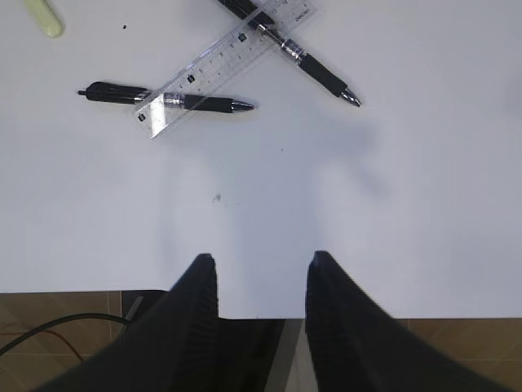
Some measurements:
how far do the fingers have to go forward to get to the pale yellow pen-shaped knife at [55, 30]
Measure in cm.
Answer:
26.2 cm.
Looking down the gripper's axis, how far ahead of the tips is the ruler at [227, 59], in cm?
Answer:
21.5 cm.
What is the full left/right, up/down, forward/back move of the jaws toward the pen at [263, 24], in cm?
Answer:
0.8 cm to the right, 5.6 cm up, 21.9 cm forward.
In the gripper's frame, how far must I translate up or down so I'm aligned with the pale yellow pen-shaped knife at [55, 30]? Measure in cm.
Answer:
4.8 cm up.
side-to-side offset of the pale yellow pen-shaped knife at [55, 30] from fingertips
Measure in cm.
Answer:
16.4 cm to the left.
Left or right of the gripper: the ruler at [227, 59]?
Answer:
Left.
